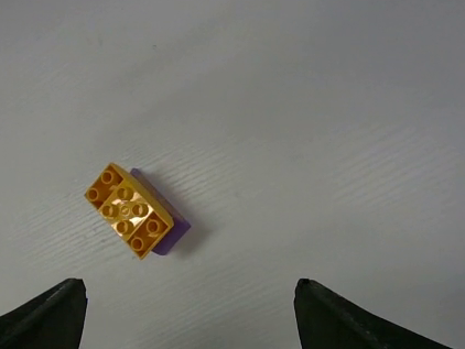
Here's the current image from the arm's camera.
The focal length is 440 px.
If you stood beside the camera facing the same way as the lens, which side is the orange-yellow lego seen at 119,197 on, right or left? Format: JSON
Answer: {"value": "left"}
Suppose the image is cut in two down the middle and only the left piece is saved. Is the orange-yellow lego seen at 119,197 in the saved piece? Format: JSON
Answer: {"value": "yes"}
